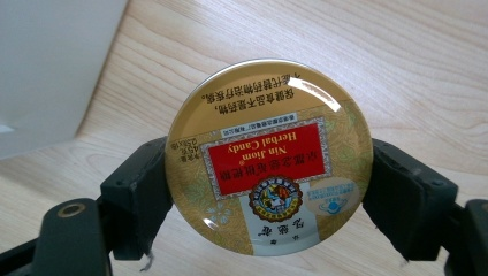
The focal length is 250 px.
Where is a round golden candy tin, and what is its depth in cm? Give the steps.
Position in the image: (269, 150)
Edges: (166, 157), (372, 157)
Size in the image = 372 - 166 = 206 px
Physical size ≈ 6.5 cm
Distance = focal length × physical size / size in the image = 250 × 6.5 / 206 = 7.9 cm
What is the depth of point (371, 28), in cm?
17.3
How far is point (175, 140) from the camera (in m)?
0.08
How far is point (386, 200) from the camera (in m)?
0.08
